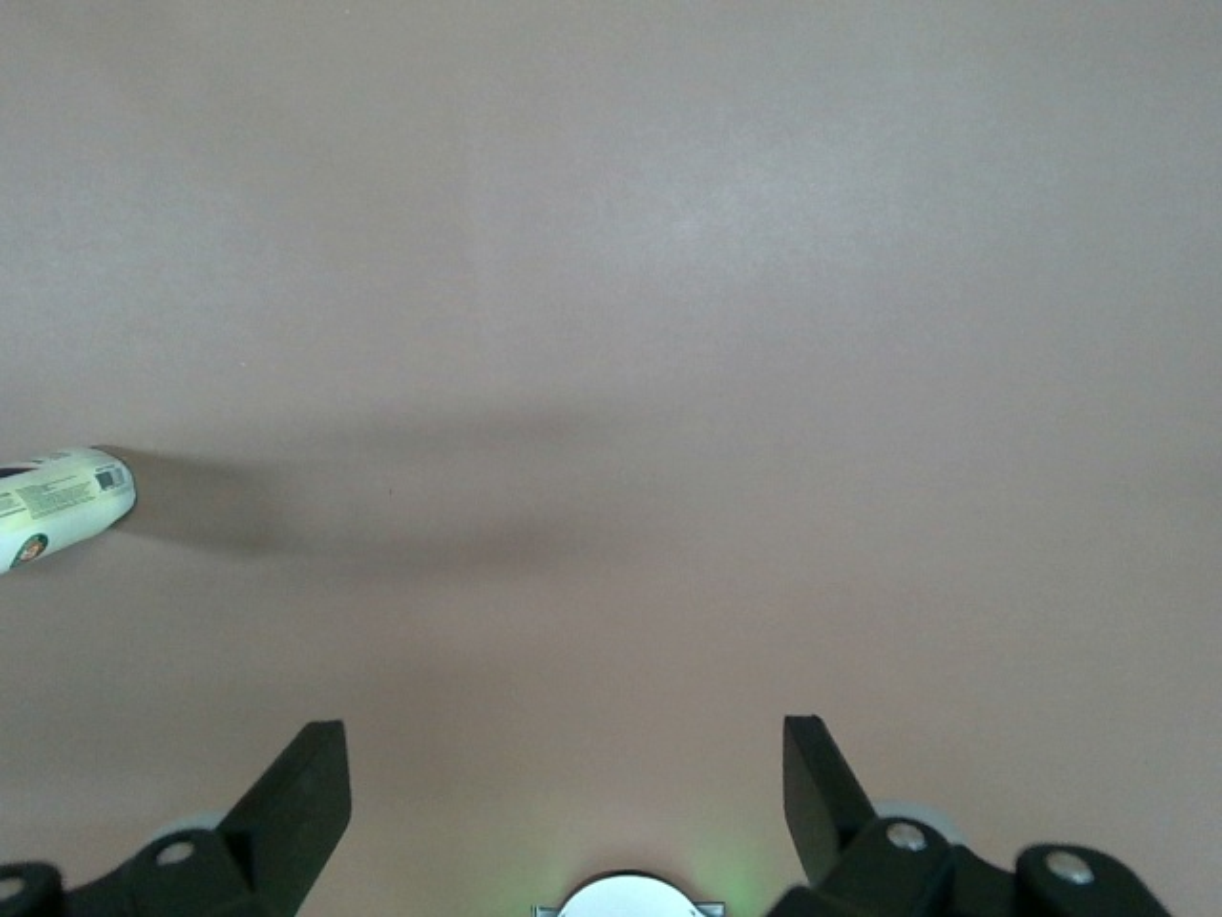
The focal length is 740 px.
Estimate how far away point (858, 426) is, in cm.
60.7
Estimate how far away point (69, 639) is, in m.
0.661
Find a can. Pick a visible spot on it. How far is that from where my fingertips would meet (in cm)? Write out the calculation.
Where the fingertips would meet: pixel (566, 730), depth ≈ 16.4 cm
Can: pixel (63, 509), depth ≈ 54.5 cm
Ahead = object depth − fingertip depth = 54.5 − 16.4 = 38.1 cm
Right of the fingertips ≈ -40.1 cm
Down from the fingertips ≈ -2.4 cm
Distance = √(ahead² + right² + down²) = √(38.1² + (-40.1)² + (-2.4)²) = 55.4 cm
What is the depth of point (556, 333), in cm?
59.5
